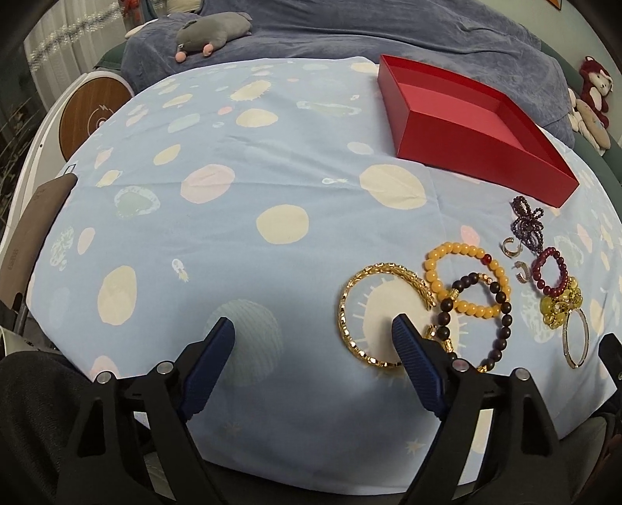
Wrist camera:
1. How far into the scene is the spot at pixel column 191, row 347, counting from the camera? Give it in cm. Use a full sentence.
The spot at pixel column 191, row 347 appears at a camera distance of 8.4 centimetres.
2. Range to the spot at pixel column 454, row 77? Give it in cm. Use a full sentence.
The spot at pixel column 454, row 77 is at a depth of 26.3 centimetres.
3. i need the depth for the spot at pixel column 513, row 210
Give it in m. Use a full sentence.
The camera is separated from the spot at pixel column 513, row 210 by 0.166 metres.
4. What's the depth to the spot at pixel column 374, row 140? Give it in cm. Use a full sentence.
The depth of the spot at pixel column 374, row 140 is 20.5 centimetres.
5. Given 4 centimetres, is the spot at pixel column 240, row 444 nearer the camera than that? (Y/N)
N
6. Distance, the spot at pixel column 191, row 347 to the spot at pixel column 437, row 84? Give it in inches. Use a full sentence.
The vector from the spot at pixel column 191, row 347 to the spot at pixel column 437, row 84 has a length of 18.0 inches.
